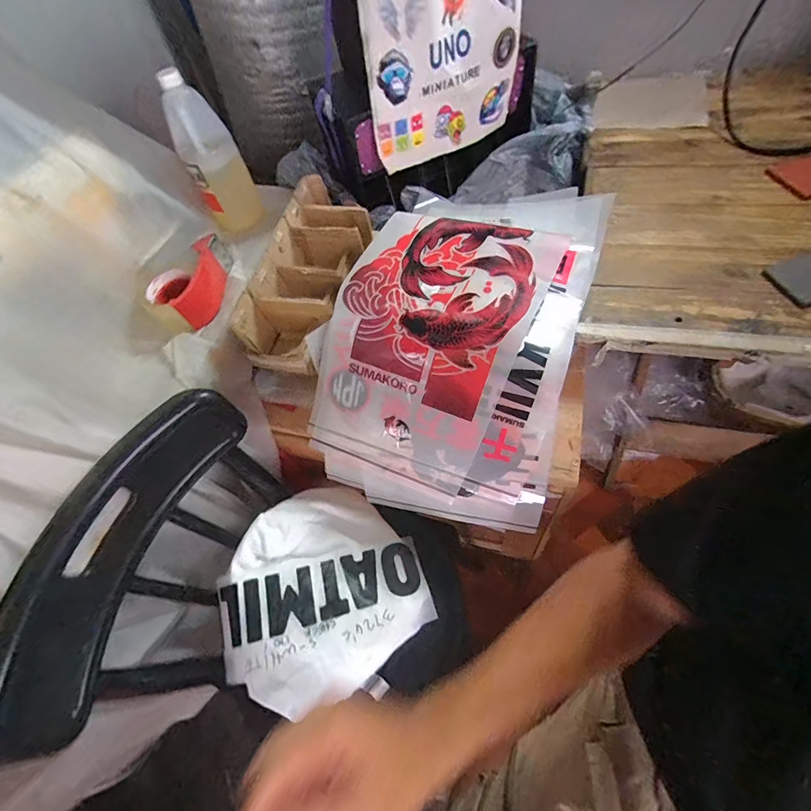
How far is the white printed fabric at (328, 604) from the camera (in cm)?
60.3
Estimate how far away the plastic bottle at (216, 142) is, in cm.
66.3
